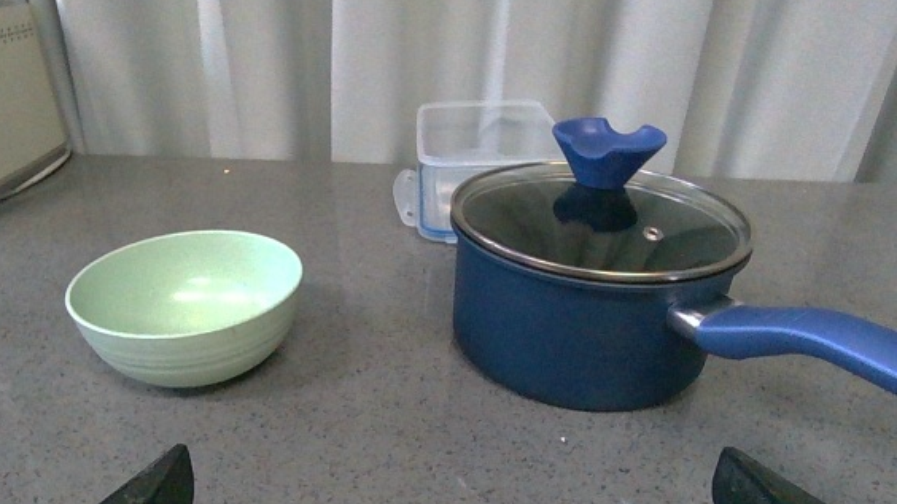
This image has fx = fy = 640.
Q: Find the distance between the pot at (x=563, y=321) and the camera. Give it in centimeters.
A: about 32 centimeters
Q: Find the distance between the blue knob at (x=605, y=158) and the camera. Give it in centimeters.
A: about 33 centimeters
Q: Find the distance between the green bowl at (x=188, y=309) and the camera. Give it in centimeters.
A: about 42 centimeters
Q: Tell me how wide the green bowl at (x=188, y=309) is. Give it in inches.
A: about 5 inches
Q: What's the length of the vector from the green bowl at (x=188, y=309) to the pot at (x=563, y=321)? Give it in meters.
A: about 0.24 meters
